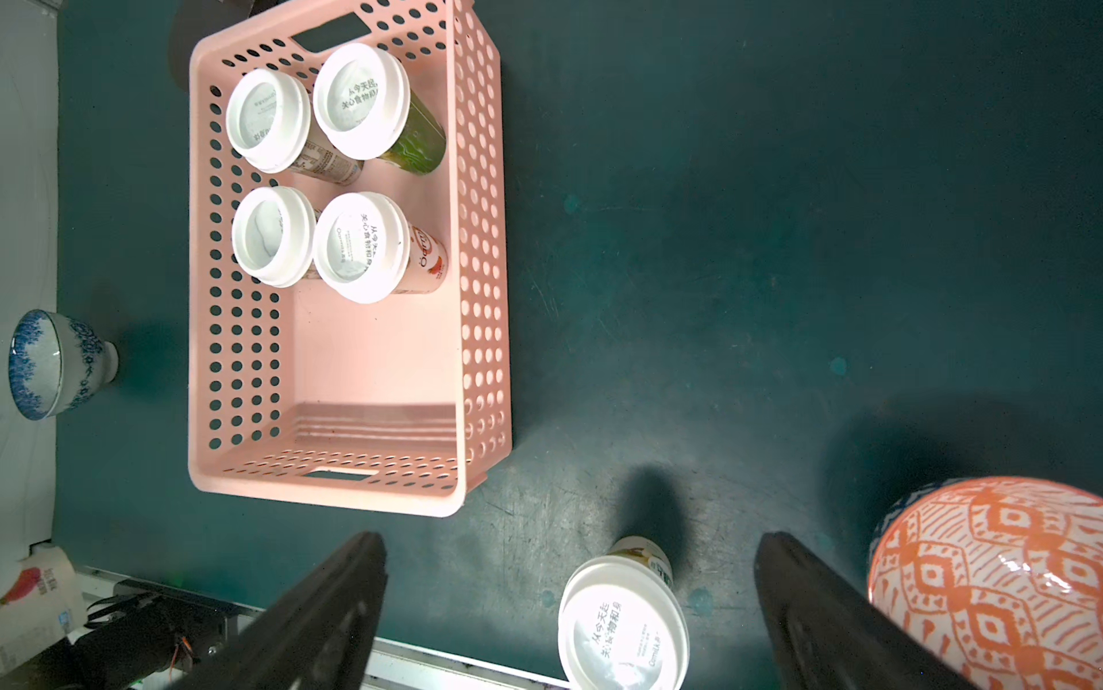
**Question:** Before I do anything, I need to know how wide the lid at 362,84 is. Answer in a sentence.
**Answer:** That'd be about 72 mm.

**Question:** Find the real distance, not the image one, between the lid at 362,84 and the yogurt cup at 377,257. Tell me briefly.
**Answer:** Straight line: 126 mm.

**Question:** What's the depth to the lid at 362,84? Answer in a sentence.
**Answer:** I'd say 283 mm.

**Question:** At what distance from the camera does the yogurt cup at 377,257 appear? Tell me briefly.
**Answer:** 261 mm.

